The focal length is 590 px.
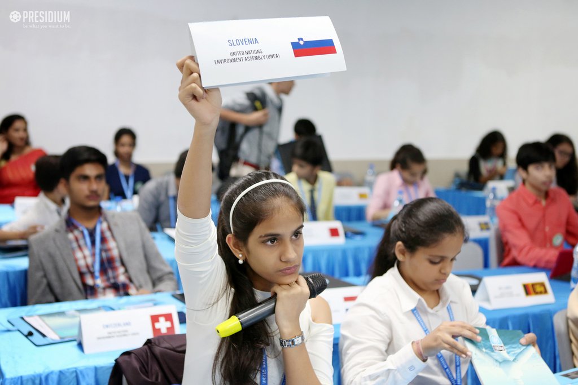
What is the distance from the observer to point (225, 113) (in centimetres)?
432

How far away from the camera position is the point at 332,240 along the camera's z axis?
146 inches

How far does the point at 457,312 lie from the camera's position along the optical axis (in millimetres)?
1887

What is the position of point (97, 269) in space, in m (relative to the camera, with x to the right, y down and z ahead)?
(-0.86, 0.34, 2.64)

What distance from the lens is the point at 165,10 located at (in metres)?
6.30

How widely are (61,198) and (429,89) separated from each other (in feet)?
18.4

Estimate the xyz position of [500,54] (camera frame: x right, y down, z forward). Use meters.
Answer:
(2.92, -1.90, 8.14)

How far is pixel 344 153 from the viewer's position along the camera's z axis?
25.1 ft

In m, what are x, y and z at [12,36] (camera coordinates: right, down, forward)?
(-1.88, -1.06, 4.01)

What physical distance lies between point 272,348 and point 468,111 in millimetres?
7435

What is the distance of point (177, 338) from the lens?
164 centimetres

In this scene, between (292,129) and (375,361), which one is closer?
(375,361)

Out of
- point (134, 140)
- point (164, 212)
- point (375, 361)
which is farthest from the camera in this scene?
point (134, 140)

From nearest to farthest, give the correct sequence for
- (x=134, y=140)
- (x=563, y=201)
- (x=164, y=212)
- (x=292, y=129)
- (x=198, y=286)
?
(x=198, y=286)
(x=563, y=201)
(x=164, y=212)
(x=134, y=140)
(x=292, y=129)

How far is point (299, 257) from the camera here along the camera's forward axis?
1.30m

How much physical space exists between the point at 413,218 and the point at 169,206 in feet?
9.06

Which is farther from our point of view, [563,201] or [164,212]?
[164,212]

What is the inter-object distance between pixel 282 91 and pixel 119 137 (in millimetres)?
2323

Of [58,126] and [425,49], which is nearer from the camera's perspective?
[58,126]

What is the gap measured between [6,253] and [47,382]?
1690 mm

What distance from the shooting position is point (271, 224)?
130 centimetres

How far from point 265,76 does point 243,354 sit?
2.04ft

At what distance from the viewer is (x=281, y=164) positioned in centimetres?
514
